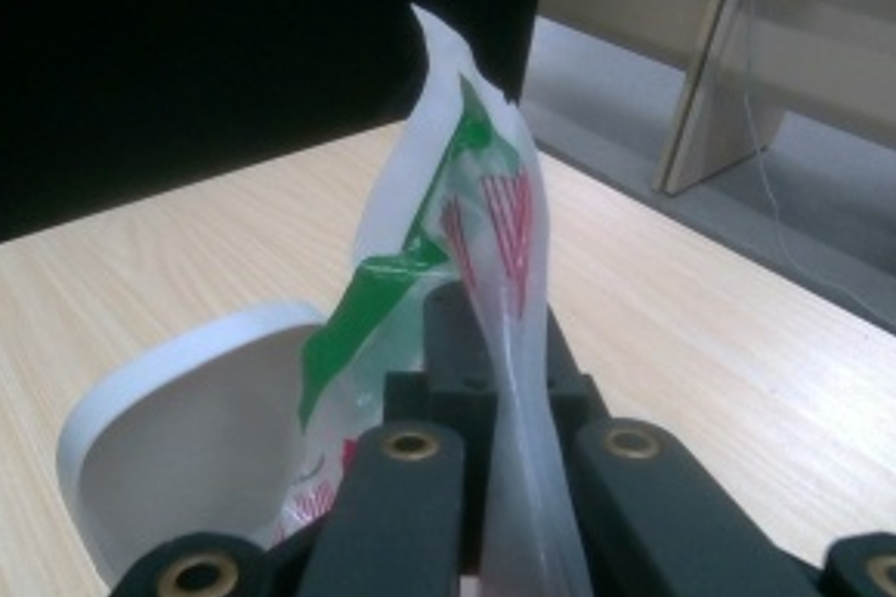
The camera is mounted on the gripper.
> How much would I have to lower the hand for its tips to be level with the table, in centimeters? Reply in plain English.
The tips are 20.6 cm up.
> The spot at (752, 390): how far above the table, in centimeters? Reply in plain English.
Its height is 0.0 cm.
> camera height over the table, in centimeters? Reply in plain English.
The camera is at 28.2 cm.
